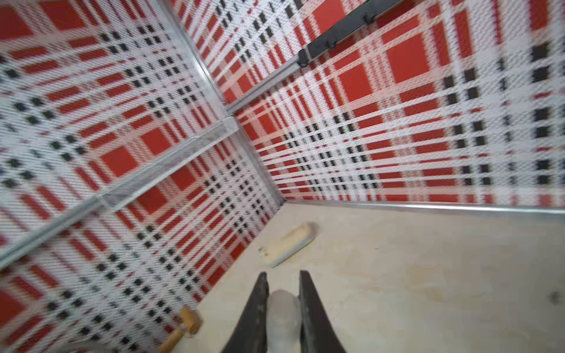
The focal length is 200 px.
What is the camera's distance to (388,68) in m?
0.429

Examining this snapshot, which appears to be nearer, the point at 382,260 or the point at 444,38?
the point at 444,38

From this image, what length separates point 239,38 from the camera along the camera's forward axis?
602 millimetres

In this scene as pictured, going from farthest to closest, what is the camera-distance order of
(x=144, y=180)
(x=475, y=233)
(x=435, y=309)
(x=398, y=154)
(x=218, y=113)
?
(x=218, y=113), (x=144, y=180), (x=398, y=154), (x=475, y=233), (x=435, y=309)

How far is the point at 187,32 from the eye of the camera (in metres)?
0.723

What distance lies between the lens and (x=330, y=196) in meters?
0.783

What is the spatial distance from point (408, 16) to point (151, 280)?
3.017 ft

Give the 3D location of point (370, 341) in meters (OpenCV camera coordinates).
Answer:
(0.151, 0.274, 0.346)

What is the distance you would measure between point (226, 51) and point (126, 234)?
62.6 centimetres

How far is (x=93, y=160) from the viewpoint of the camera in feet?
1.836

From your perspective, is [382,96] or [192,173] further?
[192,173]

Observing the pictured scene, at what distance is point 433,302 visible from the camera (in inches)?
13.65

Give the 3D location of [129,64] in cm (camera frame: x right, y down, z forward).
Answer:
(-49.4, -32.4, 62.8)

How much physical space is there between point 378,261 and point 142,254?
2.250 feet

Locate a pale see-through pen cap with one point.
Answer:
(282, 312)

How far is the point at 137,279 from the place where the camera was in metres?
0.609

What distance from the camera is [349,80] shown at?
1.602 feet

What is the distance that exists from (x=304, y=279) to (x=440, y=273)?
17.03 inches
